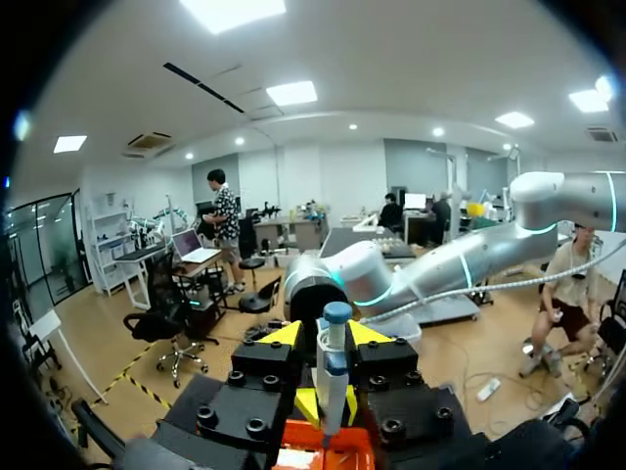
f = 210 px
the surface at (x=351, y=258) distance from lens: 39 cm
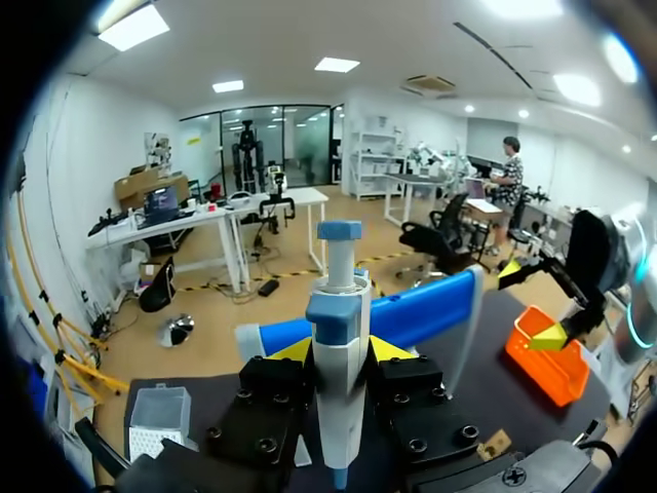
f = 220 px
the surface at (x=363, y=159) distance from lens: 419 cm
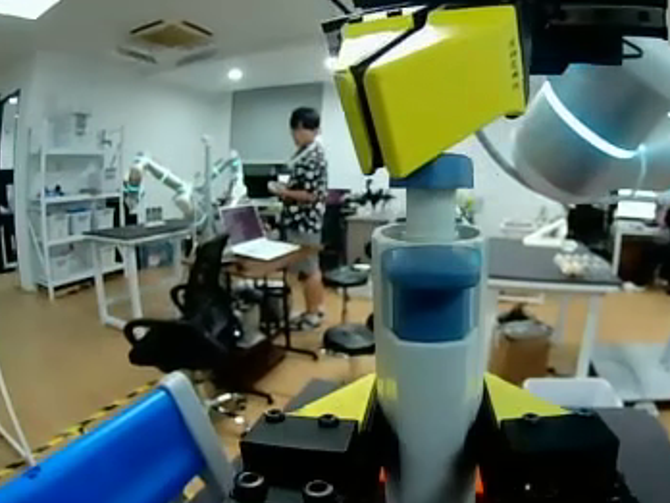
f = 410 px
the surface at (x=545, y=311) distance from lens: 313 cm
